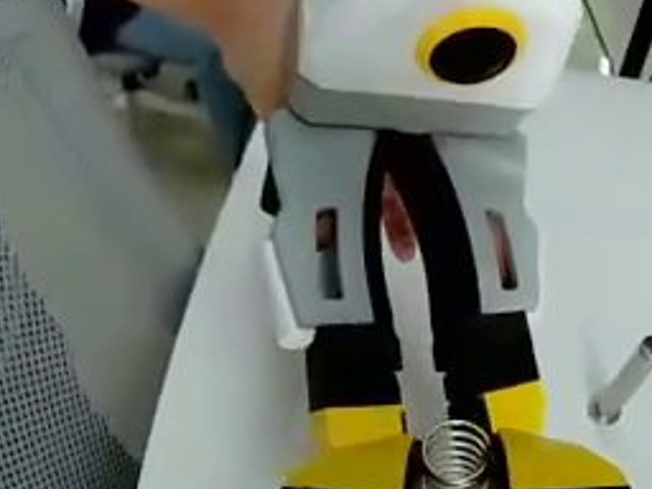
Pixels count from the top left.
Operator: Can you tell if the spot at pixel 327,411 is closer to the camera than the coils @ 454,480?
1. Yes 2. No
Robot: 2
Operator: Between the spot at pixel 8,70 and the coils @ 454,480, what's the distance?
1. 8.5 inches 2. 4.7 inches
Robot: 1
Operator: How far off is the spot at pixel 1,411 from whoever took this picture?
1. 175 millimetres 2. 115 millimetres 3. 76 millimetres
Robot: 1
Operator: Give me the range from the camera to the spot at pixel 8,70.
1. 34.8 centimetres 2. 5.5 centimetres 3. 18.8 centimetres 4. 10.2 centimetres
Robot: 3
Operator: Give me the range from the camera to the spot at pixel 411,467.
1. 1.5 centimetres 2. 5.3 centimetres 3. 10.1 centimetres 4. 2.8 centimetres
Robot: 3
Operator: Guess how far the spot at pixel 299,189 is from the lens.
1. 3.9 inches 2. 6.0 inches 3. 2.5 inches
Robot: 2
